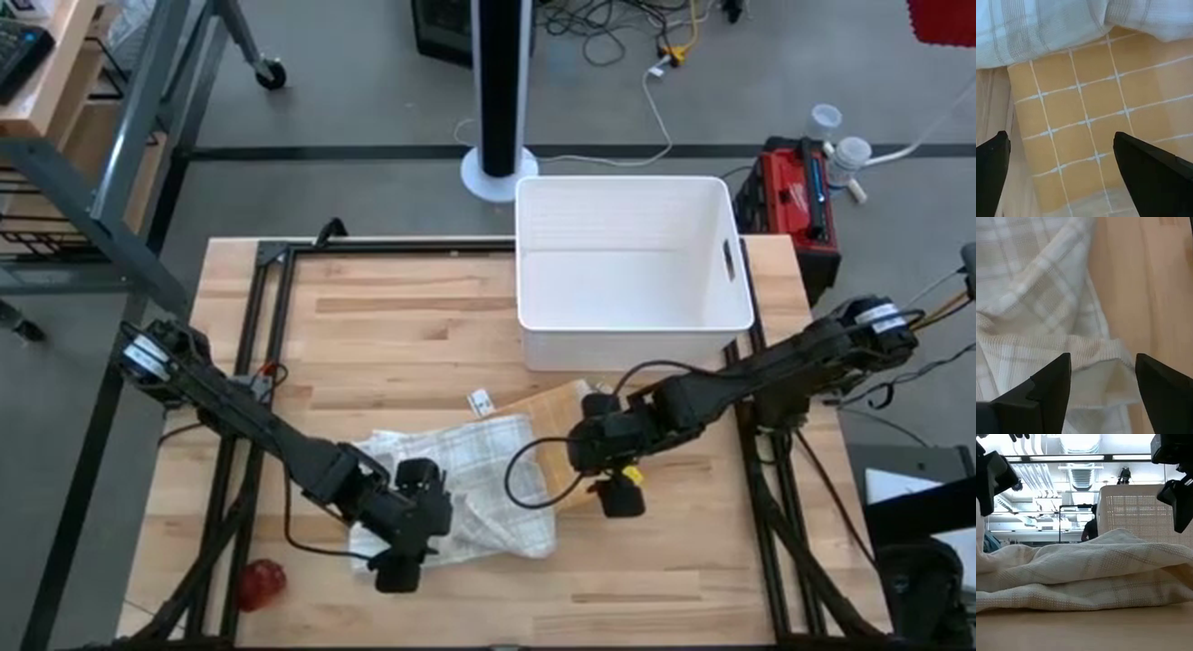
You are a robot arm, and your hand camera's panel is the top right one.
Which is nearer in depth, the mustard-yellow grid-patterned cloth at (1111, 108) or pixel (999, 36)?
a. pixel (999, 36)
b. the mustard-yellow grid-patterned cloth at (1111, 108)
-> a.
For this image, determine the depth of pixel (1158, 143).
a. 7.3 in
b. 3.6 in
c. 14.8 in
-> a.
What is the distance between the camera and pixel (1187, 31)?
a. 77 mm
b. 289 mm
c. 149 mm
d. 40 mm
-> c.
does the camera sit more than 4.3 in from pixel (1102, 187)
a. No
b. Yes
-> b.
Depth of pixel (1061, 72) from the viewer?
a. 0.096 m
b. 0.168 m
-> b.
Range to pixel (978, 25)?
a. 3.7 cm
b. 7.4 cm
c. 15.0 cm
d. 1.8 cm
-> c.
